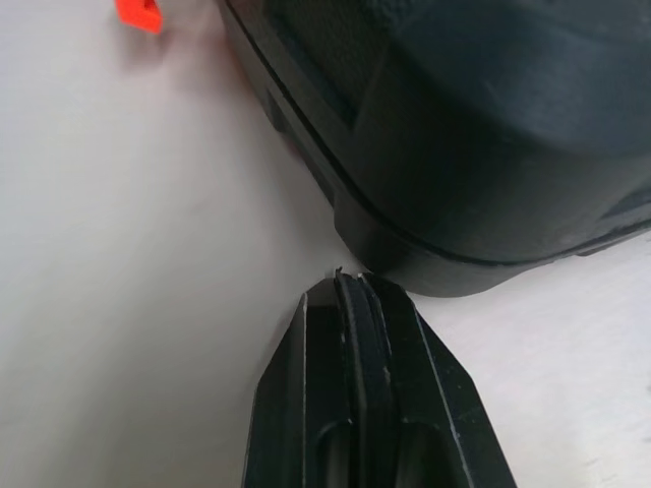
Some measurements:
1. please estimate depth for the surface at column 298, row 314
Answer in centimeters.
Around 7.4 centimeters.
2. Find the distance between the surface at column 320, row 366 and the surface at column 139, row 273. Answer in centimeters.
About 6.0 centimeters, straight-line.
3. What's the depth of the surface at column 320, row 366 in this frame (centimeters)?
About 6.2 centimeters from the camera.
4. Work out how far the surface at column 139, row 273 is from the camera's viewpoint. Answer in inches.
Looks like 3.9 inches.
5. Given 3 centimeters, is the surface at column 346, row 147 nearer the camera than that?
No
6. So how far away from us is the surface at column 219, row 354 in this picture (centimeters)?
It's roughly 9.2 centimeters from the lens.
